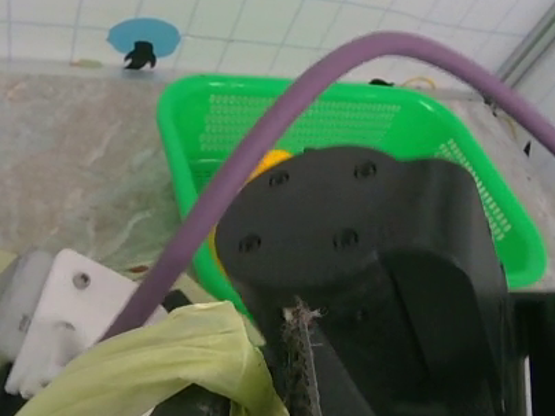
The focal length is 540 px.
From the camera, how far is the spot at pixel 397,133?
Somewhere near 0.675 metres.
i need the depth for the spot at pixel 61,404
Around 0.080 metres.
Tell me the distance from the camera to the spot at pixel 29,359.
Its depth is about 0.156 metres.
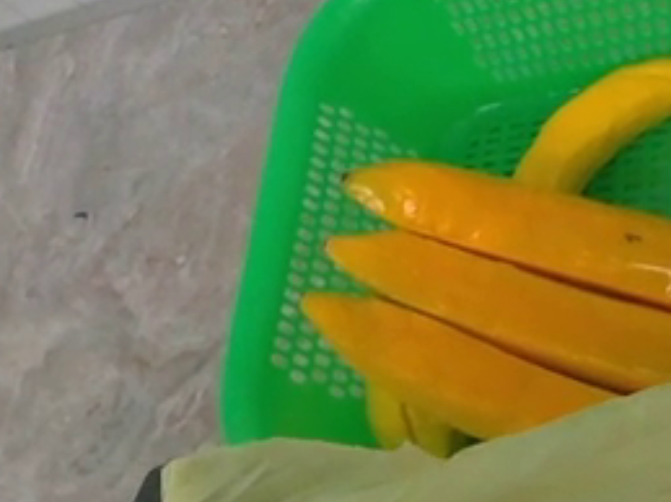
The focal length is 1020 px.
From the camera, how far is the spot at pixel 351,151?
Somewhere near 0.492 metres.
i need the depth for the spot at pixel 37,417
Around 0.646 metres.
Tell me the distance from the camera to the spot at pixel 275,436.
Its depth is about 0.435 metres.
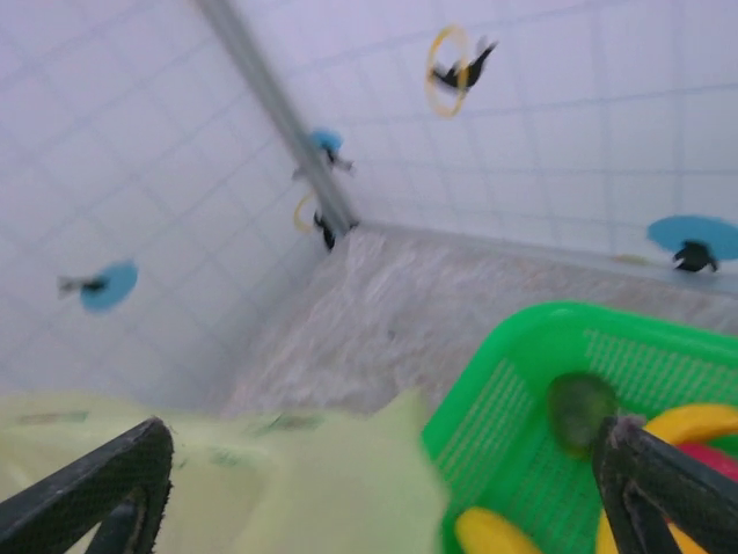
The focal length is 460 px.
From the camera, how far is the spot at pixel 209,129?
Somewhere near 0.689 metres.
i need the depth for the spot at pixel 679,203
Around 0.446 metres.
Tell me the distance from the camera to the spot at pixel 494,509.
Its depth is about 0.385 metres.
